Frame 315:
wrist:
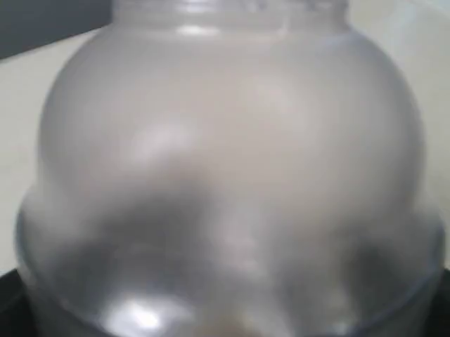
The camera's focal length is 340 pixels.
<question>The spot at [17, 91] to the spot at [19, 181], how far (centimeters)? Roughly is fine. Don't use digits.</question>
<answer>Fifteen centimetres</answer>
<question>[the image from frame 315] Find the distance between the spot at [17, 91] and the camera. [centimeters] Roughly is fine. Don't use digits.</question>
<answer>Forty-four centimetres</answer>
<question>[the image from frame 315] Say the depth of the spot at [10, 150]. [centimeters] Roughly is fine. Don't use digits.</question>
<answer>Thirty-seven centimetres</answer>
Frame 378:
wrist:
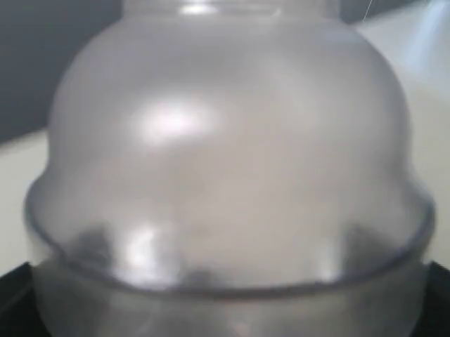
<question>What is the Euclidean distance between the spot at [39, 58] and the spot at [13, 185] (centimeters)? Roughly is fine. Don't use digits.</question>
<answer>Thirty-eight centimetres</answer>
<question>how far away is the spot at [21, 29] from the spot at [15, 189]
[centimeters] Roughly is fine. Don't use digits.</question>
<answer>Forty centimetres</answer>
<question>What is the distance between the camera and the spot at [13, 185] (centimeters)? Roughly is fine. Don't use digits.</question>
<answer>Forty-eight centimetres</answer>
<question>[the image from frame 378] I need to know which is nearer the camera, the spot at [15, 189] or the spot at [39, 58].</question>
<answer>The spot at [15, 189]</answer>
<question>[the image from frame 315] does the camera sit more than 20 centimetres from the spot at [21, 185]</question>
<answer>Yes</answer>
